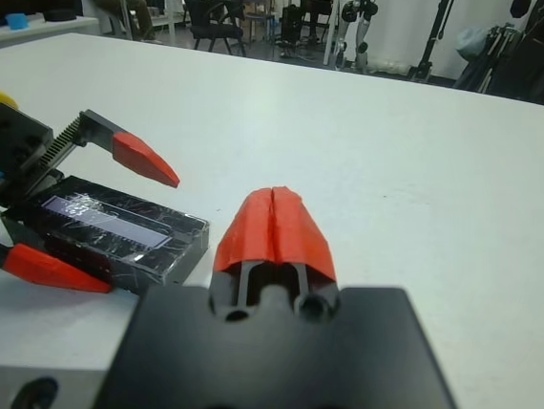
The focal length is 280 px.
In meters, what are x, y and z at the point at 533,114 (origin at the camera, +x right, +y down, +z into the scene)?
(0.360, -0.124, 0.393)

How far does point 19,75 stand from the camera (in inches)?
17.91

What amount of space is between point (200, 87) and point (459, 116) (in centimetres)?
35.4

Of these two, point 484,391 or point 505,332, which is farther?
point 505,332

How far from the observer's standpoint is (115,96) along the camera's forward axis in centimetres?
39.1

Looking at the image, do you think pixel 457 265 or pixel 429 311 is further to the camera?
pixel 457 265

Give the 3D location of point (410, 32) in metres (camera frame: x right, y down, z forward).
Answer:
(1.219, -1.510, 2.578)

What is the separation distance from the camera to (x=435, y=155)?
29.2cm

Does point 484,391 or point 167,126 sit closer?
point 484,391

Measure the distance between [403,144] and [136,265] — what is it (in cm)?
28.1

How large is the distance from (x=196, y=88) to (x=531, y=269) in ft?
1.39

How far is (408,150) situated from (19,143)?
0.31 metres

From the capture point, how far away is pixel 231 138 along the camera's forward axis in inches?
12.08

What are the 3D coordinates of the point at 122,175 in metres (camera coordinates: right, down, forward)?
(-0.129, -0.025, 0.247)

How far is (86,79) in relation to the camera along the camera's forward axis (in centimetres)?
44.3

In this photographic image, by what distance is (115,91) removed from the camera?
40.4 centimetres

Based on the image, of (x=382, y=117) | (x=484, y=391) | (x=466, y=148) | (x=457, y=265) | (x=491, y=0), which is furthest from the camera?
(x=491, y=0)

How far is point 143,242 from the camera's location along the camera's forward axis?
15.3 centimetres

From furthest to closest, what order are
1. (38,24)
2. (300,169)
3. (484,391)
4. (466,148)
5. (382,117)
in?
(38,24)
(382,117)
(466,148)
(300,169)
(484,391)

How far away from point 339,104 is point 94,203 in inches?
12.67

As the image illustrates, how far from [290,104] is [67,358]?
348mm

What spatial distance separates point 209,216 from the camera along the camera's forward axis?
0.21 metres

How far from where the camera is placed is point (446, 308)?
156 millimetres
